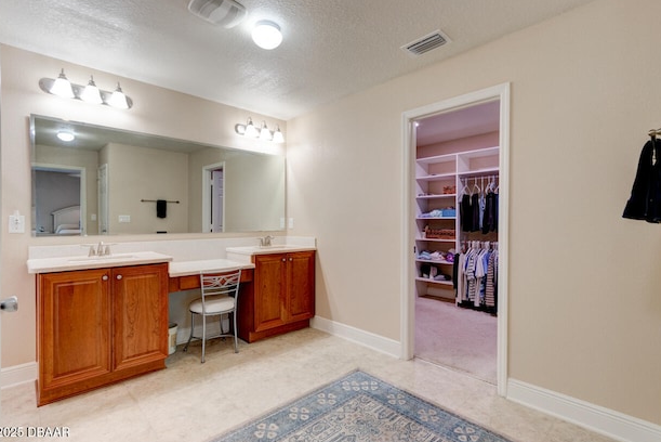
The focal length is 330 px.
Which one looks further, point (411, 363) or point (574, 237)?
point (411, 363)

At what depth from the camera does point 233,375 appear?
2.53 m

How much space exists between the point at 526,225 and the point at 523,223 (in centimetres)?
2

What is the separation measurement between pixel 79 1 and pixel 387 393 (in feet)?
10.1

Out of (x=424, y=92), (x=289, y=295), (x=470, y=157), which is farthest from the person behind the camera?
(x=470, y=157)

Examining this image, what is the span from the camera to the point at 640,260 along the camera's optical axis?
1755 mm

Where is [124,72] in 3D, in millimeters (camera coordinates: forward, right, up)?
(2735, -1711, 1238)

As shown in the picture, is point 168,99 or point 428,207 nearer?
point 168,99

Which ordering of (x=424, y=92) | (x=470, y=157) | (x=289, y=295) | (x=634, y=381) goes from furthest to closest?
1. (x=470, y=157)
2. (x=289, y=295)
3. (x=424, y=92)
4. (x=634, y=381)

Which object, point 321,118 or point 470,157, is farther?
point 470,157

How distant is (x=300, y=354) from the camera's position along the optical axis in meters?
2.92

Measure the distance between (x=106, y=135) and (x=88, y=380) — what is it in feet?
6.25

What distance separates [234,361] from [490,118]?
3.99 m

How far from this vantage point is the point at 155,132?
3.02 m

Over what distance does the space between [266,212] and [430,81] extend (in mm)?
2224

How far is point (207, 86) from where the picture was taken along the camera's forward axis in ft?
9.97

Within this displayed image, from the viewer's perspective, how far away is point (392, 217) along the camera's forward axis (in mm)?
2946

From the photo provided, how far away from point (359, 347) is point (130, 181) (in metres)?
2.58

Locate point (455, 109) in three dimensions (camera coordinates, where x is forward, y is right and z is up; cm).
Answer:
(253, 97, 85)

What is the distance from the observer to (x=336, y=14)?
200cm

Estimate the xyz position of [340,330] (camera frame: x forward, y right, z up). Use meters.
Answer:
(3.39, 0.10, -1.14)

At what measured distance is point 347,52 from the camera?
245 centimetres

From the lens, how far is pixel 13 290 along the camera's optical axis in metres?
2.36
